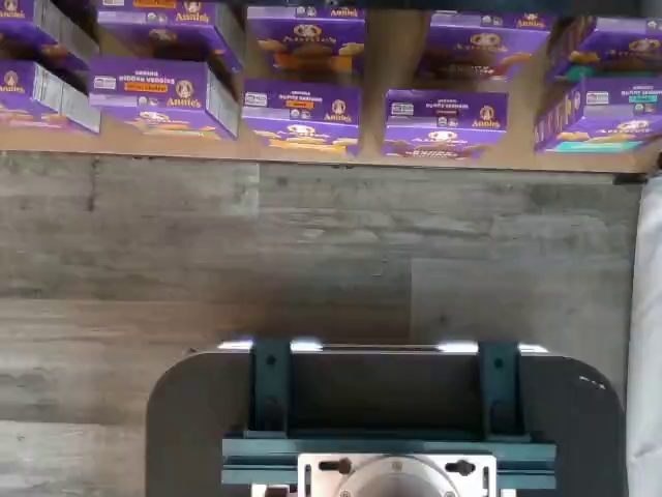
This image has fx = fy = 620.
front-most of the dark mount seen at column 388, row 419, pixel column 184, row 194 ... the dark mount seen at column 388, row 419
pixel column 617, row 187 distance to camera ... 100.2 centimeters
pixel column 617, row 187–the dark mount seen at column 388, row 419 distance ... 58.6 centimeters
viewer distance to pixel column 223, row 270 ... 102.5 centimeters
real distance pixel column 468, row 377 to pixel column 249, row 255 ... 47.1 centimeters
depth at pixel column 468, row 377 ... 67.3 centimeters
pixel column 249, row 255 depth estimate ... 102.3 centimeters
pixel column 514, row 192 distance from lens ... 100.8 centimeters
